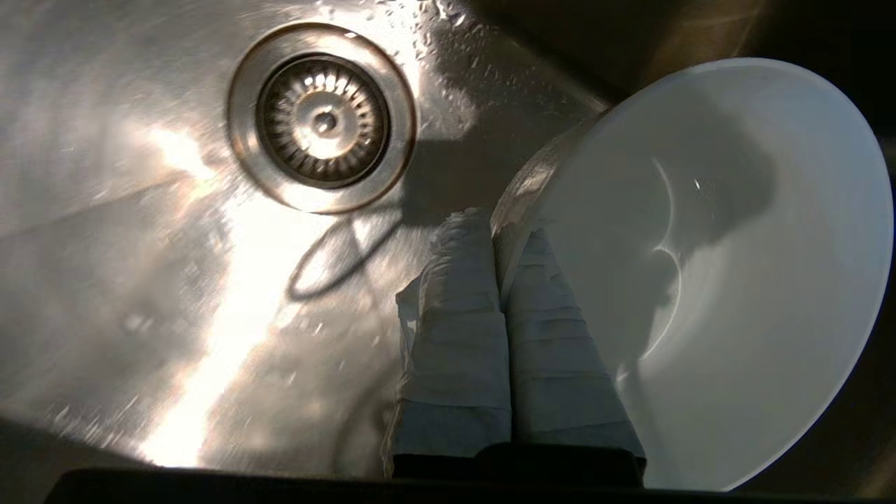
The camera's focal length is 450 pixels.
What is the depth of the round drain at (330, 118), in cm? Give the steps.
Actual size ≈ 11.2 cm
Endpoints: (228, 118), (413, 118)
Size in the image = 413 − 228 = 185 px
Distance = focal length × actual size ÷ size in the image = 450 × 11.2 ÷ 185 = 27.2 cm
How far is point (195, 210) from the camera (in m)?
0.277
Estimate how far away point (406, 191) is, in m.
0.300
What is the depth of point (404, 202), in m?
0.301
